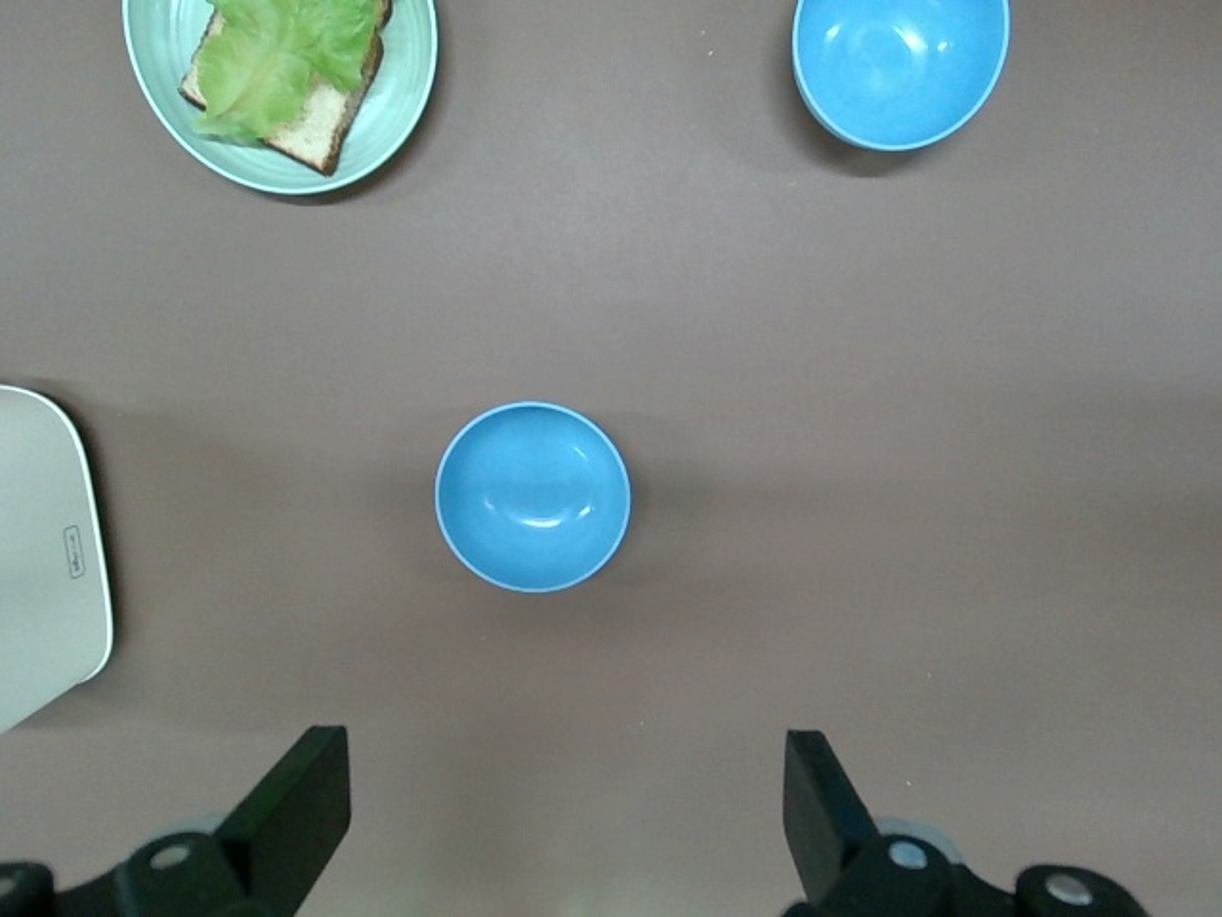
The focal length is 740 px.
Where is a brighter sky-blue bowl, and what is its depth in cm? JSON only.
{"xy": [898, 67], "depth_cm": 49.6}
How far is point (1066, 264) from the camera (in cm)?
52.8
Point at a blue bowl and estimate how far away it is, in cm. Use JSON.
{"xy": [533, 497], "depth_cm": 55.0}
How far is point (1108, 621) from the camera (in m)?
0.587
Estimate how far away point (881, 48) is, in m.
0.494
